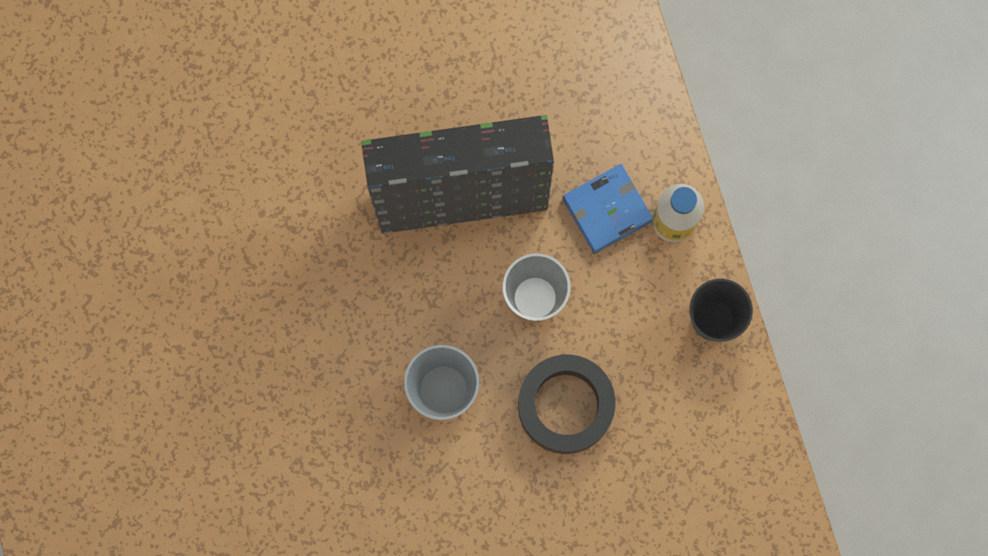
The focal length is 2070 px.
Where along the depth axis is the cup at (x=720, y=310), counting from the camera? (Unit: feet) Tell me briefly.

Somewhere near 8.2 feet.

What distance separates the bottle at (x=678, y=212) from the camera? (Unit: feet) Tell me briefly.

7.9 feet or so.

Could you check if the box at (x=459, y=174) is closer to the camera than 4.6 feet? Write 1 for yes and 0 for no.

0

